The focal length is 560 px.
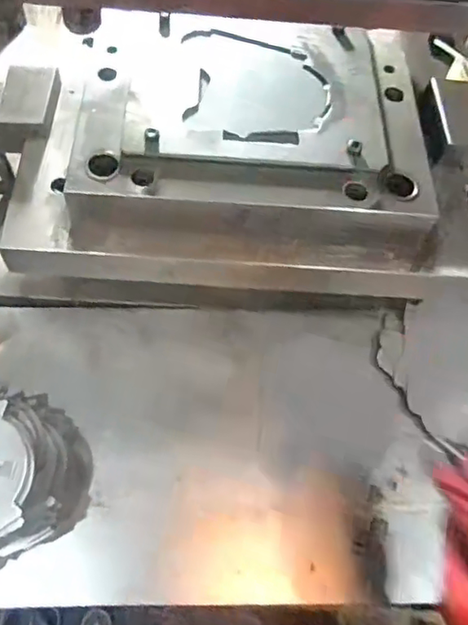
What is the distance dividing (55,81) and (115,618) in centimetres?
53.0

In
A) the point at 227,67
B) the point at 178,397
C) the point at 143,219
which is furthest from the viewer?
the point at 178,397

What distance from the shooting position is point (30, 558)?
52.6 centimetres

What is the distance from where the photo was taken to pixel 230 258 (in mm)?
506

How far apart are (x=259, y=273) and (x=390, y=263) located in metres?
0.119

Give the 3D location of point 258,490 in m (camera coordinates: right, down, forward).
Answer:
(0.021, 0.168, 0.577)

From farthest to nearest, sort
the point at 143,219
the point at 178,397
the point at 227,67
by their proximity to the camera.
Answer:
the point at 178,397
the point at 227,67
the point at 143,219

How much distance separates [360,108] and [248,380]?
294 millimetres

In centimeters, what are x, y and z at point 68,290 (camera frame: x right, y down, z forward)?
(-18.9, -2.6, 62.5)

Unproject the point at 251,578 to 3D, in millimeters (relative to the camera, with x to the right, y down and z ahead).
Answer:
(13, 234, 548)

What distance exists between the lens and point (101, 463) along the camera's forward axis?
55.7cm

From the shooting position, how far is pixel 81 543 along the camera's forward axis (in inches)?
21.04

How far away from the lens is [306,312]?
63.6 cm

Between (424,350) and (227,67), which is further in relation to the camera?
(424,350)

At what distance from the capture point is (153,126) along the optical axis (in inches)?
19.00

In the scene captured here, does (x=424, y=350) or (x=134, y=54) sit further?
(x=424, y=350)

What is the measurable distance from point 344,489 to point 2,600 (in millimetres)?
323

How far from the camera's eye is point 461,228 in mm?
543

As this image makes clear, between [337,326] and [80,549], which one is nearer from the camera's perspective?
[80,549]

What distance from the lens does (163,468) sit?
56.9 cm

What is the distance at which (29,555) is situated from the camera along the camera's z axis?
527mm

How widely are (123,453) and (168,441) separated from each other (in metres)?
0.045

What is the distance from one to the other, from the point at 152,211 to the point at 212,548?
0.314m
